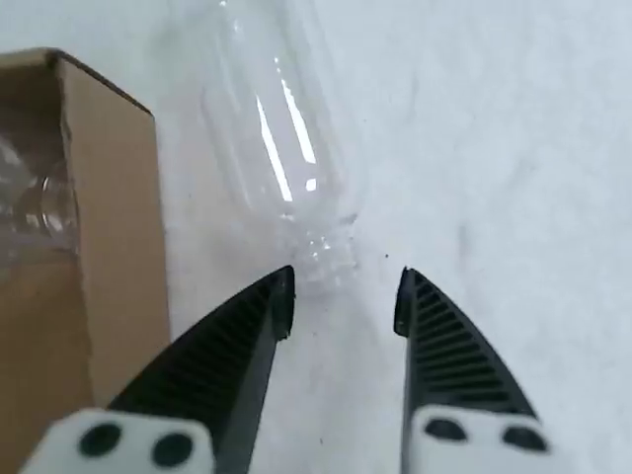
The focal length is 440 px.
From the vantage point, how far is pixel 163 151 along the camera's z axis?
17.9cm

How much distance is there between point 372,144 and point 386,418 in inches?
4.06

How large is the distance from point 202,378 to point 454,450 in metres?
0.051

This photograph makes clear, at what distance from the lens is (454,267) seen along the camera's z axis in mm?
166

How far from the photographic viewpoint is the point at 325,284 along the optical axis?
6.69 inches

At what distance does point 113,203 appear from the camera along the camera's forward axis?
136mm

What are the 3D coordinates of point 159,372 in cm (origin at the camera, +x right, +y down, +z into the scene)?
(-3.4, 2.8, 9.3)

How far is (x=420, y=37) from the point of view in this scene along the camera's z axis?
174 mm

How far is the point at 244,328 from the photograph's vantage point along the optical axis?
111 millimetres

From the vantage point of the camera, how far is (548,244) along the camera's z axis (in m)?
0.164

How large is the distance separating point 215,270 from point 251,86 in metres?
0.074

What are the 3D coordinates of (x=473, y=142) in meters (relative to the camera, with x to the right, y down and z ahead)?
(0.057, -0.036, 0.169)

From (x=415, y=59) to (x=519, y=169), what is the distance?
0.058m

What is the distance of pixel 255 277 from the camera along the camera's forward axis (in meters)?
0.173

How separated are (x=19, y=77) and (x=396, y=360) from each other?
0.151 meters

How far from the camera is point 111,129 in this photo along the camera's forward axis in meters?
0.139

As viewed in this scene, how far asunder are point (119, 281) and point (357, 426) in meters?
0.098

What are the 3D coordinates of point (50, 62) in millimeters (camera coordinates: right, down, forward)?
(-73, -47, 119)
